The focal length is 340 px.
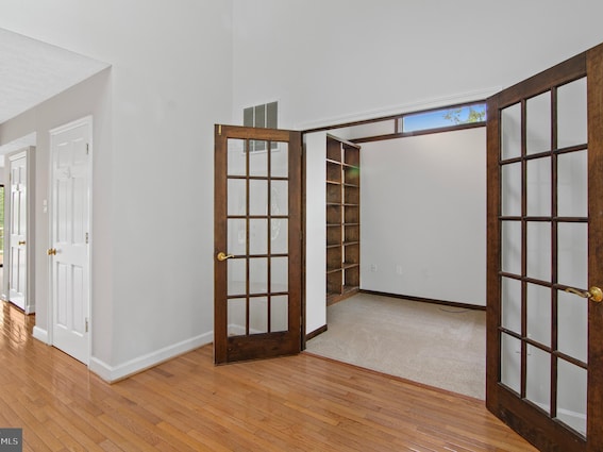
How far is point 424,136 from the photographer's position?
18.1ft

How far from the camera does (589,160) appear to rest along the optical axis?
1705mm

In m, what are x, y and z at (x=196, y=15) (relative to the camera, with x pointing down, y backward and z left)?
(-2.16, -3.40, 1.08)

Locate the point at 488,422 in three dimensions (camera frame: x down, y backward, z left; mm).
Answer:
(1299, -2265, -1233)

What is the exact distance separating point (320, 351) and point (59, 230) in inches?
116

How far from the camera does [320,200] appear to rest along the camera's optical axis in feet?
13.2

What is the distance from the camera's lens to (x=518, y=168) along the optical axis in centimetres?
228

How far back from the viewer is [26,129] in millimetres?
3906

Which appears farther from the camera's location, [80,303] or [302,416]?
[80,303]

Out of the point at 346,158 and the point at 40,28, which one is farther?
the point at 346,158

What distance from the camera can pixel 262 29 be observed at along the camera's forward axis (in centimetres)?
362

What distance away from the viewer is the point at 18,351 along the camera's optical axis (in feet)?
10.8

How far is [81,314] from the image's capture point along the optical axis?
3.07 metres

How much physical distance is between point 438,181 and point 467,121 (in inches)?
39.2

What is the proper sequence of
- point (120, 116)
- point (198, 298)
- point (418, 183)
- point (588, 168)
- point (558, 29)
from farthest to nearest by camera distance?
point (418, 183) > point (198, 298) > point (120, 116) > point (558, 29) > point (588, 168)

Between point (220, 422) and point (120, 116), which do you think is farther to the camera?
point (120, 116)

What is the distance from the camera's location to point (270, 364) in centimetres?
310

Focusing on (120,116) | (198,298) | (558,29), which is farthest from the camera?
(198,298)

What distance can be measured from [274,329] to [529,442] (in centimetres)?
206

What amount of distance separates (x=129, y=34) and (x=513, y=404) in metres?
3.99

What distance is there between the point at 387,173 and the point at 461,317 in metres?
2.55

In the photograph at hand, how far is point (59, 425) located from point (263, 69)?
3525mm

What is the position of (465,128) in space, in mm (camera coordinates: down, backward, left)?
(-1379, -4816, -2299)
